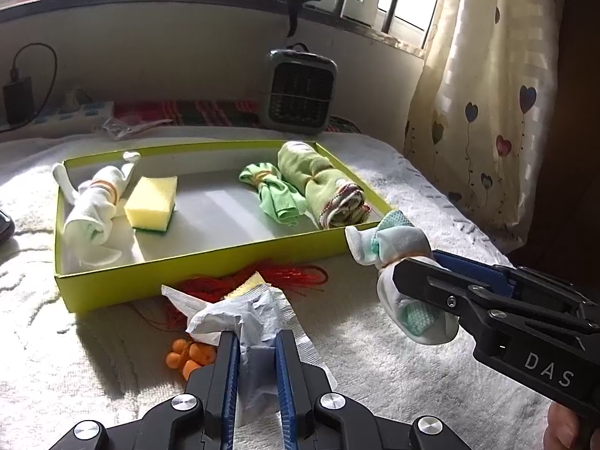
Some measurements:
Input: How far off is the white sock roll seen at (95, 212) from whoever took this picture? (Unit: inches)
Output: 7.8
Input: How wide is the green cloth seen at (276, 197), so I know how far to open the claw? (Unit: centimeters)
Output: 3.3
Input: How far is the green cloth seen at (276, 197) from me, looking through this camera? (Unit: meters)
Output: 0.275
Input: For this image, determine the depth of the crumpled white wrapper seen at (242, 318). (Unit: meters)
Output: 0.113
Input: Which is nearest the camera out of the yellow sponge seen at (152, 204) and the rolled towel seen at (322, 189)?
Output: yellow sponge
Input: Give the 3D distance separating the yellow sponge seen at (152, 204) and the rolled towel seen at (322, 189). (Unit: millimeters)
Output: 143
